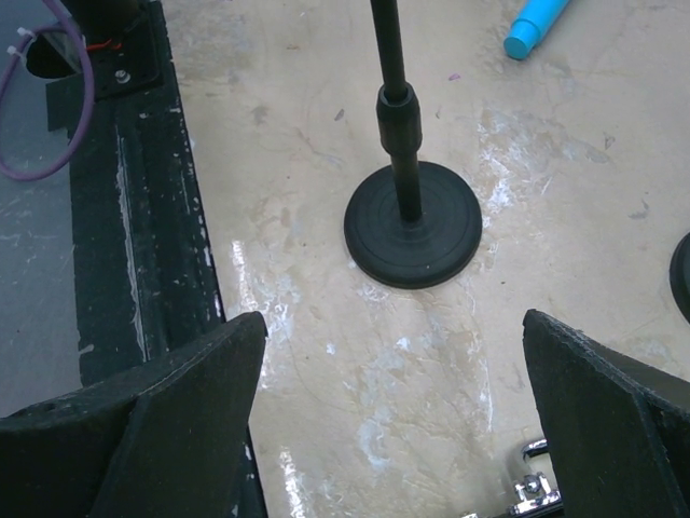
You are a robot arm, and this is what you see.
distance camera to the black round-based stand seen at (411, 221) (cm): 36.1
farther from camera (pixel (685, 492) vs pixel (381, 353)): pixel (381, 353)
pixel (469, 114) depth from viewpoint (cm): 41.2
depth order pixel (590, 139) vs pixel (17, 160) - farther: pixel (17, 160)
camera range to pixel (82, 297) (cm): 39.9
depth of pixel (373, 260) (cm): 35.9
